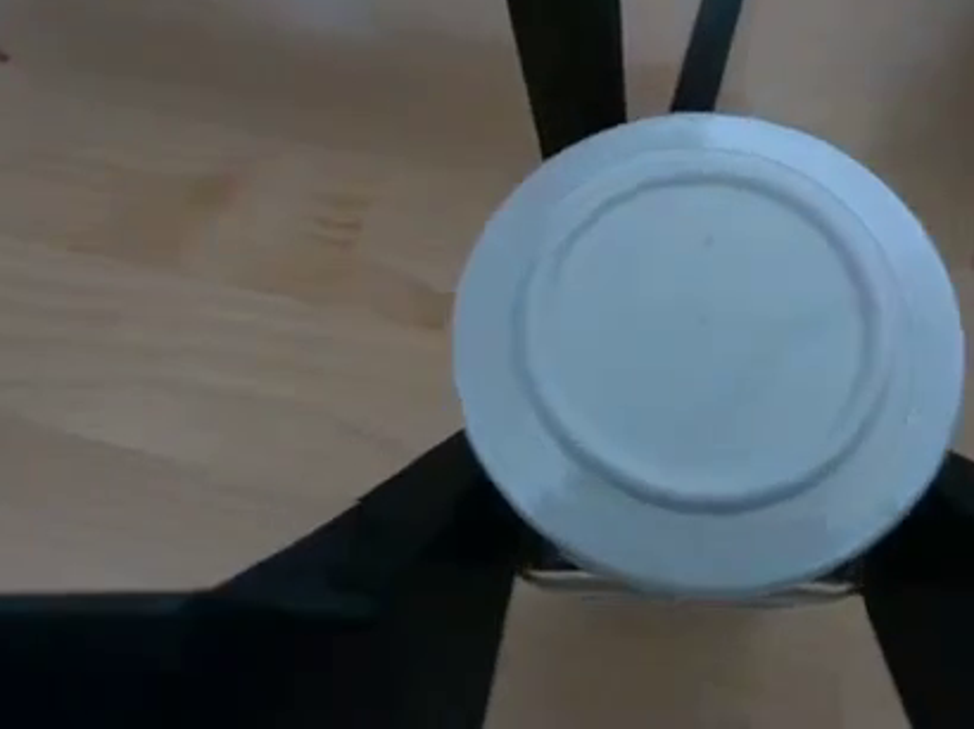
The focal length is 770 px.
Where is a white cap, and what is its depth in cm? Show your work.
Location: (711, 333)
Edge pixels: (454, 355), (960, 355)
Size in the image = 960 - 454 = 506 px
True size ~ 4.8 cm
Distance = focal length * true size / size in the image = 770 * 4.8 / 506 = 7.3 cm
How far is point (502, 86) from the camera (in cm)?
21.4
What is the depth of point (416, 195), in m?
0.201
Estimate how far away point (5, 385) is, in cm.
18.5
